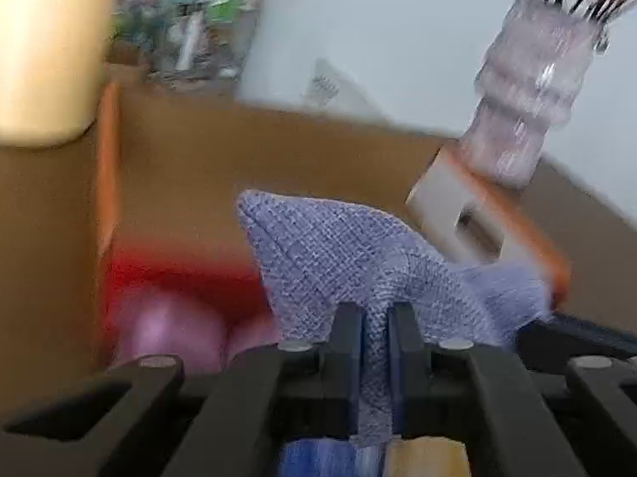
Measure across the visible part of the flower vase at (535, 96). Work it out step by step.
Actual span ≈ 13.0 cm
Opposite edges: (479, 72), (570, 111)
Span in pixels = √((570 − 479)² + (111 − 72)²) = 99 px
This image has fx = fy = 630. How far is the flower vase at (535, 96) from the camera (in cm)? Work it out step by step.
Depth = focal length × actual span ÷ span in pixels = 630 × 13.0 ÷ 99 = 82.7 cm
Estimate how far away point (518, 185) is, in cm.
83.8
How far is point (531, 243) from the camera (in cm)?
49.6
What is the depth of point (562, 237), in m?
0.72
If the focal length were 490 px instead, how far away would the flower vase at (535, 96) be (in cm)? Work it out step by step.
Depth = focal length × actual span ÷ span in pixels = 490 × 13.0 ÷ 99 = 64.3 cm
